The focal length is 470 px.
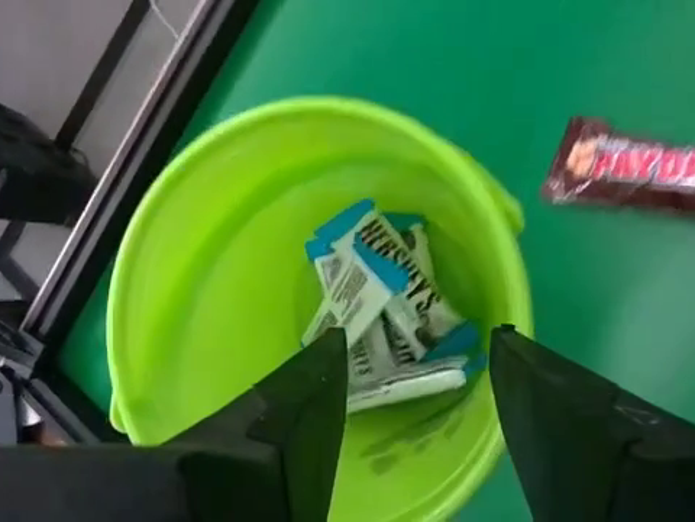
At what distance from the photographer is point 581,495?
65 mm

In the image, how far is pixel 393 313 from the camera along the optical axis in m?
0.195

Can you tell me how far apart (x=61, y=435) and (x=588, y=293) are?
316mm

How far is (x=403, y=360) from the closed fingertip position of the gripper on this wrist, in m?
0.090

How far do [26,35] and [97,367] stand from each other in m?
1.662

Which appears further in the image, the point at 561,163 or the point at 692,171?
the point at 561,163

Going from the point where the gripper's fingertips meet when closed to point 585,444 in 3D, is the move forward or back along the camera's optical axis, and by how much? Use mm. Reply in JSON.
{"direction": "back", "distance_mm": 45}

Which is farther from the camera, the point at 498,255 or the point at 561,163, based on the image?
the point at 561,163

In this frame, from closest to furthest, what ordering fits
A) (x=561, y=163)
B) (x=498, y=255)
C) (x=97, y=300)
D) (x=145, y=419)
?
1. (x=498, y=255)
2. (x=145, y=419)
3. (x=561, y=163)
4. (x=97, y=300)

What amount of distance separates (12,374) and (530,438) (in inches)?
13.48

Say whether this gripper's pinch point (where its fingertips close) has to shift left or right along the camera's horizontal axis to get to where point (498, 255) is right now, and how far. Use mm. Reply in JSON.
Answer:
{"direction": "right", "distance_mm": 25}

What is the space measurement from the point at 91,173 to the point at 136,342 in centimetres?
143.8

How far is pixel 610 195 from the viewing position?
208 mm

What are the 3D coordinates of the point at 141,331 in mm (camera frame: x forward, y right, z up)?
(179, -76, -26)

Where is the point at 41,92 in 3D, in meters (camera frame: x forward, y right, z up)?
(1.494, -0.936, 0.518)

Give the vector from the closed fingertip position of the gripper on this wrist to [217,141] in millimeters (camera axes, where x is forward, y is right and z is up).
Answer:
(56, -62, 61)

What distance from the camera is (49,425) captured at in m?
0.303

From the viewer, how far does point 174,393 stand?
0.186 metres

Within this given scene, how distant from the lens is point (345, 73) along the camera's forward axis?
0.865ft

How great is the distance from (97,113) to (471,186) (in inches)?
60.78

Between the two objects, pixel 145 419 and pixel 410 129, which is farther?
pixel 145 419

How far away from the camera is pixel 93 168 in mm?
1410

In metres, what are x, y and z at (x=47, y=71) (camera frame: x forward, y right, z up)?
(1.489, -0.915, 0.578)

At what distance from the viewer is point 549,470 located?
74 mm

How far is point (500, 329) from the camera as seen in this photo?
10.1 cm

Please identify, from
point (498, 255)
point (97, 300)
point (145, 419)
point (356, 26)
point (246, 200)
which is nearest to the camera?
point (498, 255)

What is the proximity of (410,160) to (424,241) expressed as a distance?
5.6 cm
